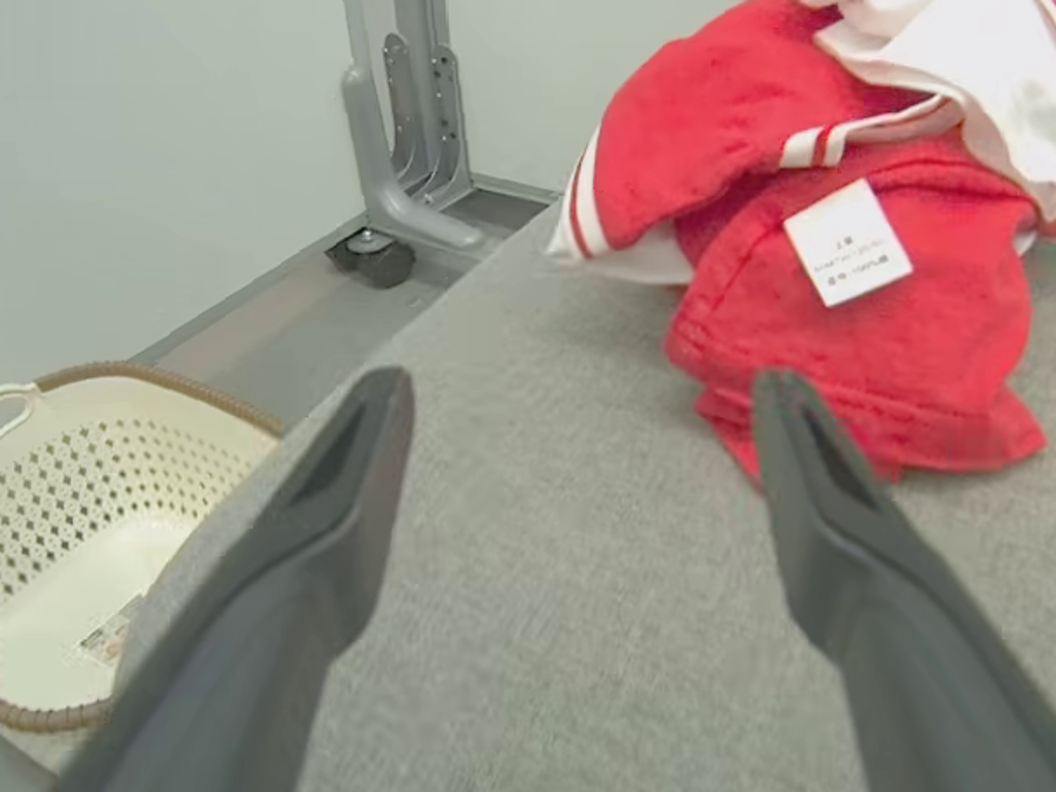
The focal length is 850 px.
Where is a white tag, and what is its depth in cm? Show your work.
Position in the image: (840, 231)
Edge pixels: (824, 198), (869, 290)
Apparent span = √((869 - 824)² + (290 - 198)²) = 102 px
Physical span ≈ 2.9 cm
Depth = focal length · physical span / apparent span = 850 · 2.9 / 102 = 24.2 cm
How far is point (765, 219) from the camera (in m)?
0.246
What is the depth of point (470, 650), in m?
0.226
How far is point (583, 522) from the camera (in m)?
0.250
